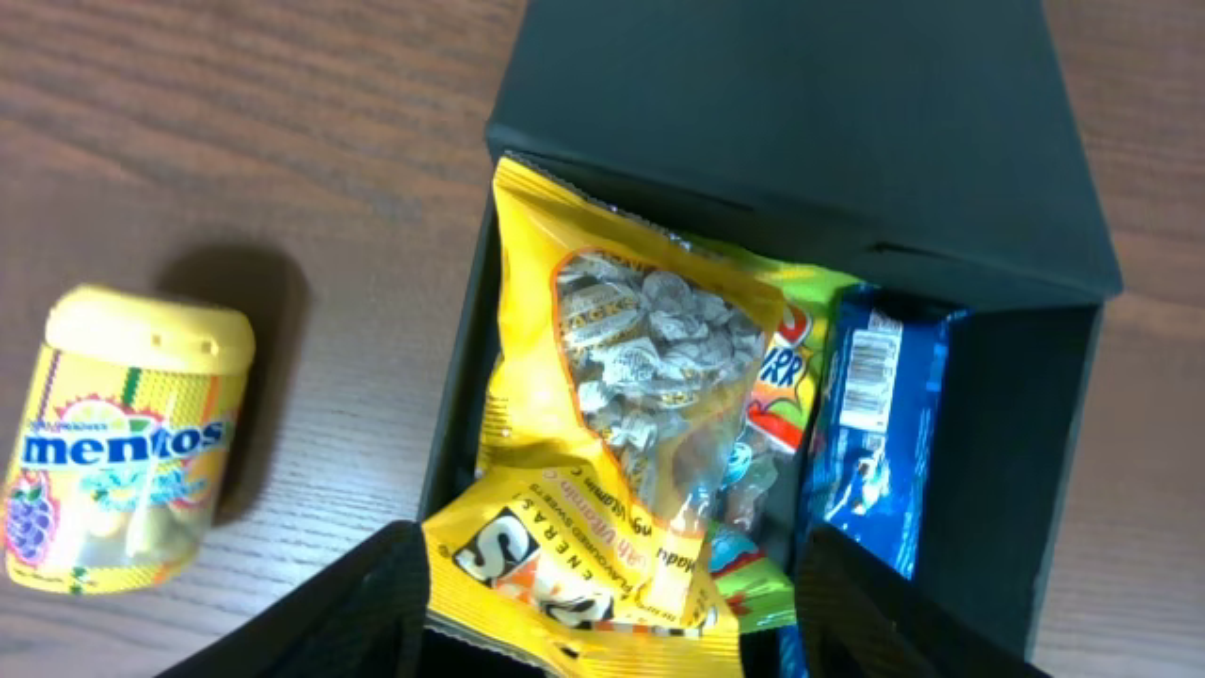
Operator: the lid at (110, 326), width
Robot: The lid at (110, 326) has a width of 2.1 centimeters.
Operator: Compute the depth of the lid at (110, 326) in camera coordinates.
Robot: The camera sees the lid at (110, 326) at a depth of 18.0 centimeters.
